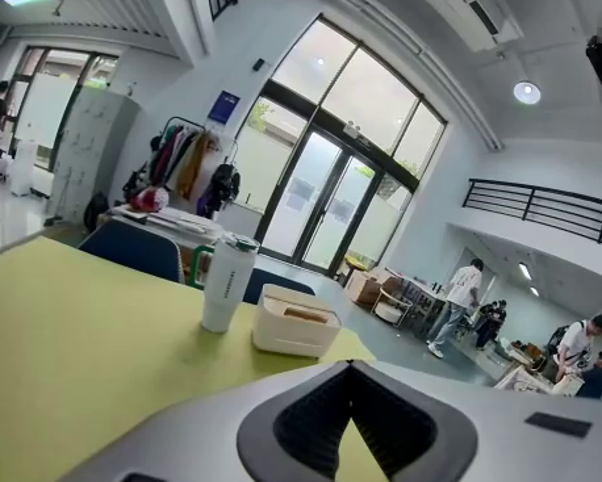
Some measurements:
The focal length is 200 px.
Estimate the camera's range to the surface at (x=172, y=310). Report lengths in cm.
Roughly 47.7 cm.
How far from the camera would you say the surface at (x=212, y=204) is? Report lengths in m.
Its depth is about 2.684 m.
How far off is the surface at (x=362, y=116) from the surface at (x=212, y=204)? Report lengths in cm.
299.9 cm or so.
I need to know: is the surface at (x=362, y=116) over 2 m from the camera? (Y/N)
Y
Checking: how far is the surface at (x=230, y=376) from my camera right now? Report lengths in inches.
14.2 in or so.
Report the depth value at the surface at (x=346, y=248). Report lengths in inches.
153.0 in or so.
